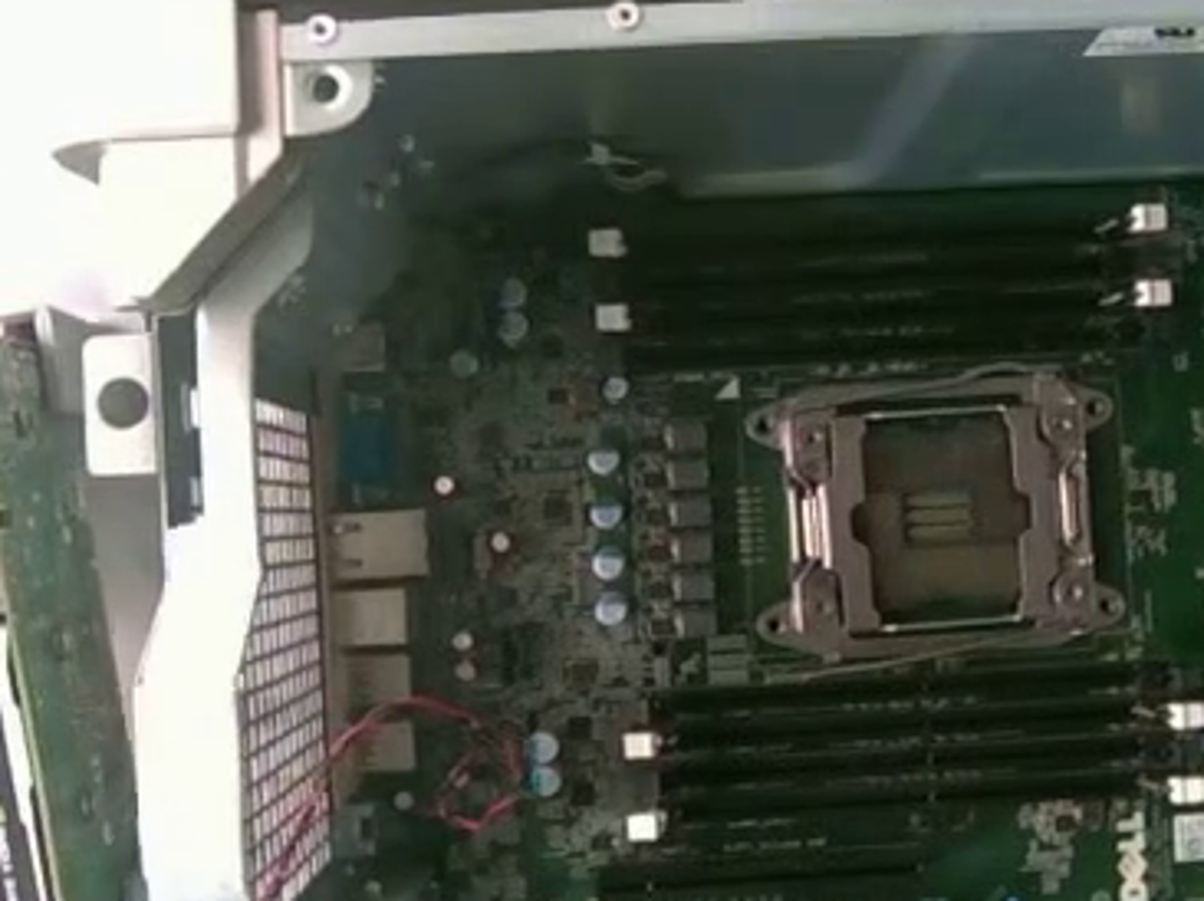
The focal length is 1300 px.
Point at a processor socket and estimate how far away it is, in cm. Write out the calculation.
Pixel: (942, 508)
Opposite edges: (790, 524), (1088, 503)
Size in the image = √((1088 − 790)² + (524 − 503)²) = 299 px
Physical size ≈ 8.4 cm
Distance = focal length × physical size / size in the image = 1300 × 8.4 / 299 = 36.5 cm
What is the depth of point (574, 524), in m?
0.358
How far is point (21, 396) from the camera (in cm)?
31.6
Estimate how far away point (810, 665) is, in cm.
35.8
